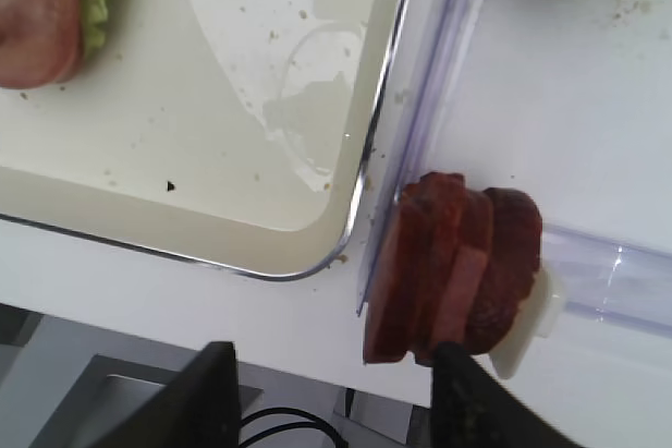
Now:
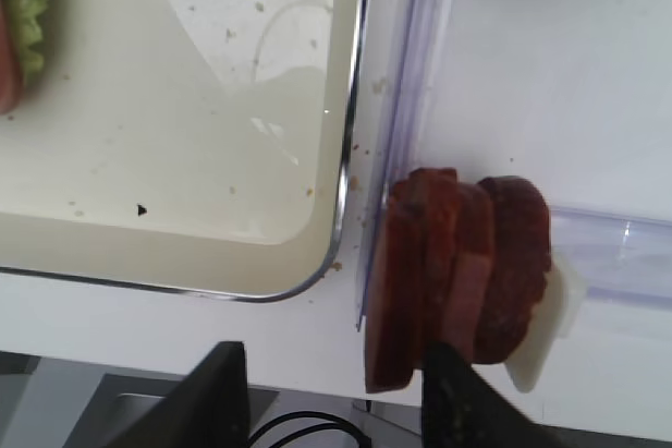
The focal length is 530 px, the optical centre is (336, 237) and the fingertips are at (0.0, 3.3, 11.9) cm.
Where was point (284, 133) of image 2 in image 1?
[307, 134]
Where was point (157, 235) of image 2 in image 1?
[181, 211]
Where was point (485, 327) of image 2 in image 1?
[475, 317]
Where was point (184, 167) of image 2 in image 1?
[215, 151]
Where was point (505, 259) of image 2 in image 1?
[499, 257]
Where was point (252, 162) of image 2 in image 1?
[276, 155]
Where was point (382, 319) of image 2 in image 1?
[388, 293]
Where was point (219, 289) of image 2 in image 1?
[232, 264]
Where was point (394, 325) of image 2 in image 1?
[398, 299]
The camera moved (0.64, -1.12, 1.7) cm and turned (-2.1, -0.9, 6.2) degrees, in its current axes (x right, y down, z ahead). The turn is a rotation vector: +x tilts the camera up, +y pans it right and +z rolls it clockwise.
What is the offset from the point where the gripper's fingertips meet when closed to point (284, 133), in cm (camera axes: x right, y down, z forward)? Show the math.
In image 1: (307, 134)
Lens distortion: small, but the point shifts too little to triangulate reliably
Depth by eye ≈ 18.4 cm
Right of the camera = (x - centre x) × depth / focal length = (284 - 336) × 18.4 / 530 = -1.8 cm
Down from the camera = (y - centre y) × depth / focal length = (133 - 237) × 18.4 / 530 = -3.6 cm
Offset = (right, down, depth) - fingertips = (-1.8, -3.6, 18.4) - (0.0, 3.3, 11.9) = (-1.8, -6.9, 6.5) cm
Would the fingertips close on that exact spot? no
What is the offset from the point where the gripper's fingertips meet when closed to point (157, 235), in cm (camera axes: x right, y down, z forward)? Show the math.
In image 1: (181, 211)
Lens distortion: small
Without the rotation = (181, 211) rotated by (2.1, 0.9, -6.2) degrees = (187, 208)
Shift in x = 187 - 157 = 30 px
Pixels from centre = 187 - 336 = -149 px
Depth = (focal length × move right - pixels from centre × move ahead) / shift = (530 × 0.64 - (-149) × 1.7) / 30 = (339.2 - (-253.3)) / 30 = 592.5 / 30 = 19.8 cm
Right of the camera = (x - centre x) × depth / focal length = (157 - 336) × 19.8 / 530 = -6.7 cm
Down from the camera = (y - centre y) × depth / focal length = (235 - 237) × 19.8 / 530 = -0.1 cm
Offset = (right, down, depth) - fingertips = (-6.7, -0.1, 19.8) - (0.0, 3.3, 11.9) = (-6.7, -3.4, 7.9) cm
Would the fingertips close on that exact spot? no
